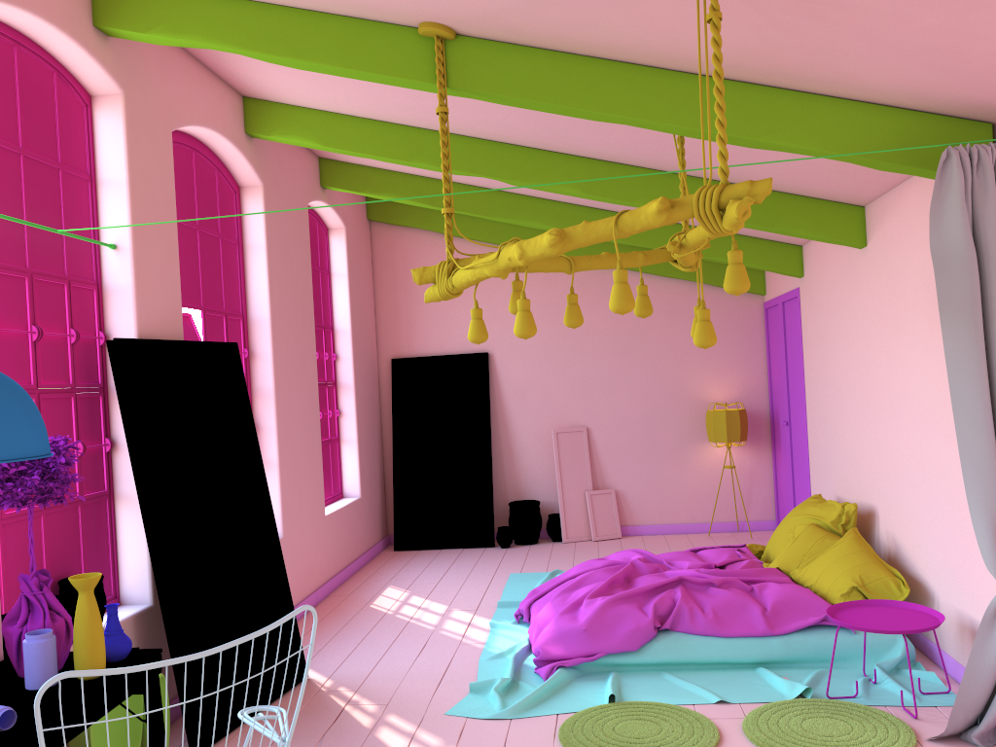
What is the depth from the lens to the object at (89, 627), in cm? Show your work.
Edge pixels: (85, 573), (90, 669)
True size across the view ≈ 36.5 cm
Size in the image = √((90 - 85)² + (669 - 573)²) = 96 px
Focal length ≈ 860 px
Depth = focal length · true size / size in the image = 860 · 36.5 / 96 = 327.0 cm
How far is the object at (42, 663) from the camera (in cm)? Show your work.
Edge pixels: (33, 630), (36, 690)
True size across the view ≈ 22.7 cm
Size in the image = √((36 - 33)² + (690 - 630)²) = 60 px
Depth = focal length · true size / size in the image = 860 · 22.7 / 60 = 325.4 cm
